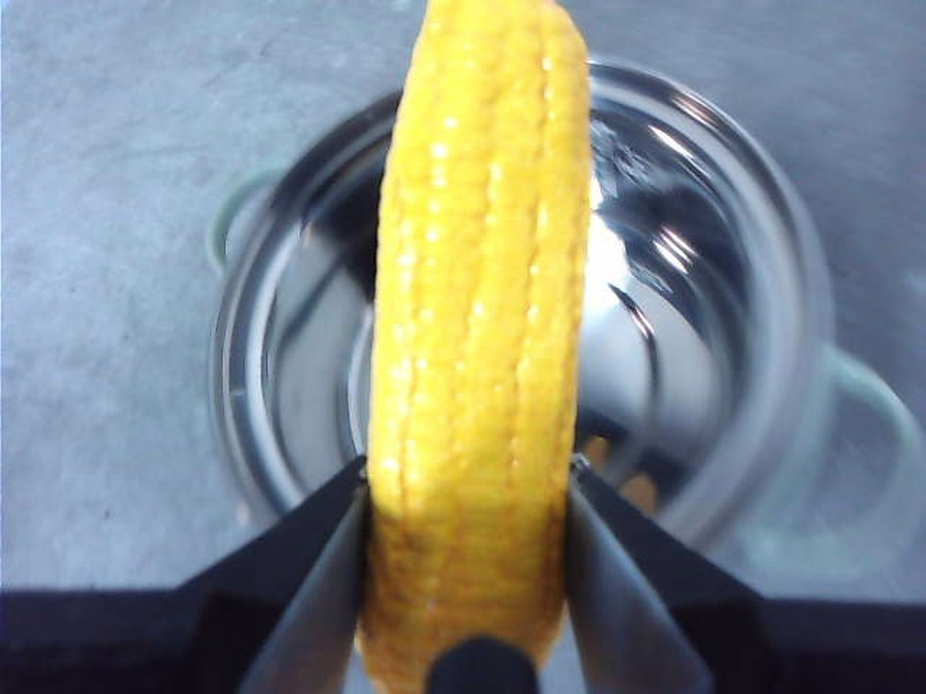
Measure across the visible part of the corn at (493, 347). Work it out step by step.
Actual span ≈ 3.4 cm
Opposite edges: (373, 342), (575, 352)
Apparent span = √((575 − 373)² + (352 − 342)²) = 202 px
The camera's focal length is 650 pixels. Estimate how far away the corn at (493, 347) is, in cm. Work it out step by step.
Distance = focal length × actual span ÷ apparent span = 650 × 3.4 ÷ 202 = 10.9 cm
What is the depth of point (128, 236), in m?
0.500
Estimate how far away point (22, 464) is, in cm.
44.6
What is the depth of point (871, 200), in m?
0.365
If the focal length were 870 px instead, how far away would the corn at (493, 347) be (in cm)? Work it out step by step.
Distance = focal length × actual span ÷ apparent span = 870 × 3.4 ÷ 202 = 14.6 cm
